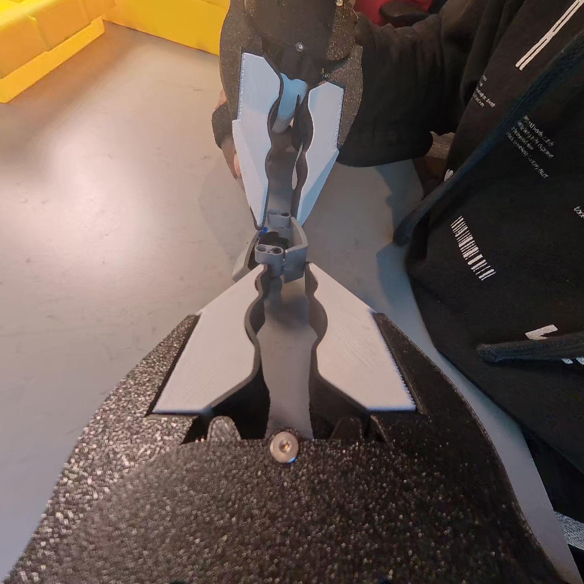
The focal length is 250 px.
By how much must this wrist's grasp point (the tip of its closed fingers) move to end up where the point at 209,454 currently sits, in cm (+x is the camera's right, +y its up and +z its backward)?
(-1.7, -4.8, 10.2)

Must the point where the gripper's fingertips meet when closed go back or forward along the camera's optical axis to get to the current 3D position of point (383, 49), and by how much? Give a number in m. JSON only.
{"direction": "forward", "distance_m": 0.100}

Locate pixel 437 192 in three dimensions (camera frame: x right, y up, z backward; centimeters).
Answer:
(12.1, 8.3, -20.5)

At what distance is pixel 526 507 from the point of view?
0.158 m

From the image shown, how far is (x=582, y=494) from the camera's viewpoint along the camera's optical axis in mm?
163

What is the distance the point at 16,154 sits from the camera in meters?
0.201

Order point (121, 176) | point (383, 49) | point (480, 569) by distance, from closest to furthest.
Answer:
1. point (480, 569)
2. point (121, 176)
3. point (383, 49)

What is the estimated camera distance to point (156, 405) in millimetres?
64

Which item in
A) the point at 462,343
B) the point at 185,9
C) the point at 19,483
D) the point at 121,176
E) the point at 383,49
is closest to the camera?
the point at 19,483

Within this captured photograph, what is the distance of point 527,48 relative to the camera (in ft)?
0.565

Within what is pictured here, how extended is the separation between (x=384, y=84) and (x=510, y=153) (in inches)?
6.93

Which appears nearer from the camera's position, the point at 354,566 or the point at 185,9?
the point at 354,566

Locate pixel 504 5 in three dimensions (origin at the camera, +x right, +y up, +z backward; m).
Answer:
(0.185, 0.250, -0.214)

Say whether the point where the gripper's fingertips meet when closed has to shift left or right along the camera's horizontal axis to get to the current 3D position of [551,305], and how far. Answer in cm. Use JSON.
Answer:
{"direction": "right", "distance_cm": 15.4}

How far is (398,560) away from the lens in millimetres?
38

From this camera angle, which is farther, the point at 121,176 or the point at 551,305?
the point at 121,176

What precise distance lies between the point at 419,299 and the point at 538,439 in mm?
122

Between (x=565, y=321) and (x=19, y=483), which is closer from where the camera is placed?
(x=19, y=483)

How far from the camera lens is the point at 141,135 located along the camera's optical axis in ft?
0.797

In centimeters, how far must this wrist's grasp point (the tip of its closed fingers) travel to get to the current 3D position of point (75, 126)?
25.9

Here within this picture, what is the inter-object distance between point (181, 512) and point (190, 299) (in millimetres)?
147

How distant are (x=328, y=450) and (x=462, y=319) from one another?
0.188m

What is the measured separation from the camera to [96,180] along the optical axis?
20.6cm

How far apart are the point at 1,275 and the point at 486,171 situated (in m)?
0.340

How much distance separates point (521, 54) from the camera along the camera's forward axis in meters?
0.175

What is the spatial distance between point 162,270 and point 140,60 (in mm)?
307

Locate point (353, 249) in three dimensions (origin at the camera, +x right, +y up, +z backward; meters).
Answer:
(0.058, 0.040, -0.231)
